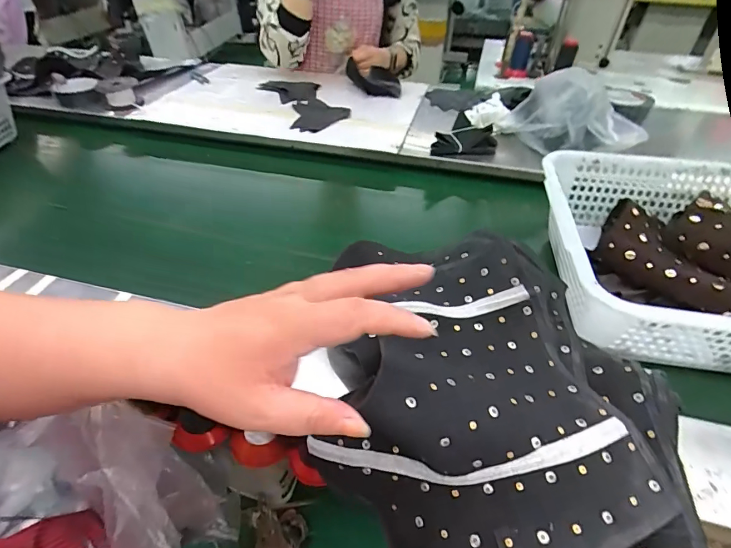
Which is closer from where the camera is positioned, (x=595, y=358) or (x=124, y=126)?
(x=595, y=358)

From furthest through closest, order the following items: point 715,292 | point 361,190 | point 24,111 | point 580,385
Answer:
point 24,111, point 361,190, point 715,292, point 580,385

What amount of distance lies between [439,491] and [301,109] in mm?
774

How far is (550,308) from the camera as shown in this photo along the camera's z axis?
1.356ft

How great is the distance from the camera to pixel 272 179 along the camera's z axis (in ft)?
2.46

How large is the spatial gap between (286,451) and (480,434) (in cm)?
27.9

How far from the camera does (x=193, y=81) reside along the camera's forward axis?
0.90 meters

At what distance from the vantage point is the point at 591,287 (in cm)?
36.9

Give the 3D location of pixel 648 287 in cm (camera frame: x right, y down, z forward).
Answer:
(33.4, 1.6, 47.5)

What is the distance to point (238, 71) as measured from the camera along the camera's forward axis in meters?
0.94

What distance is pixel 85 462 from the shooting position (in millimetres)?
512

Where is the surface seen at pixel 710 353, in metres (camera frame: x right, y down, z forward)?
(0.336, 0.077, 0.393)

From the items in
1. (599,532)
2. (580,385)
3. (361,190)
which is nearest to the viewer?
(599,532)

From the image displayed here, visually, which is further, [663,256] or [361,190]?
[361,190]

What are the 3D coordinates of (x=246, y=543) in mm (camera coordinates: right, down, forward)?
(-255, 579, 866)

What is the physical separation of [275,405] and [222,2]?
220.8 cm

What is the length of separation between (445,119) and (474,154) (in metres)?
0.28

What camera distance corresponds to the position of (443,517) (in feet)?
0.98

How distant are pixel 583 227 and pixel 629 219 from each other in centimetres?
9.1

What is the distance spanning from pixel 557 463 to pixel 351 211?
22.78 inches

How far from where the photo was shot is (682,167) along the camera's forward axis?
0.54m

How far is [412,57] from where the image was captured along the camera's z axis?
1.19 metres
